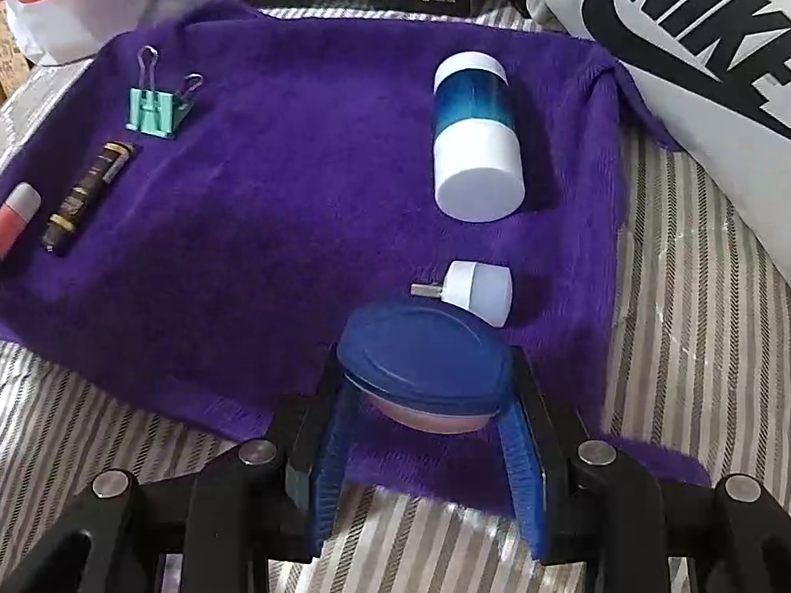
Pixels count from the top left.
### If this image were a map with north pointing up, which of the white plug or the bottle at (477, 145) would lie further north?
The bottle.

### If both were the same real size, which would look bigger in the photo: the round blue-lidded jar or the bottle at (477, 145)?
The round blue-lidded jar.

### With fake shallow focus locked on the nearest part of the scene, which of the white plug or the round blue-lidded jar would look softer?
The white plug.

